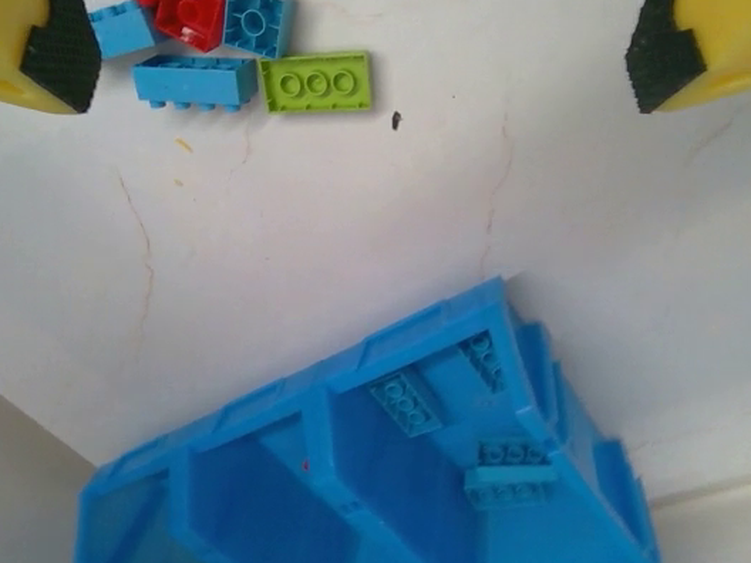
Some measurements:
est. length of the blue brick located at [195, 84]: 7.1cm.
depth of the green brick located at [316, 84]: 32.6cm.
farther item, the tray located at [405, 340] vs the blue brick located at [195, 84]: The tray.
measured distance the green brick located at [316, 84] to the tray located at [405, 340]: 16.9cm.
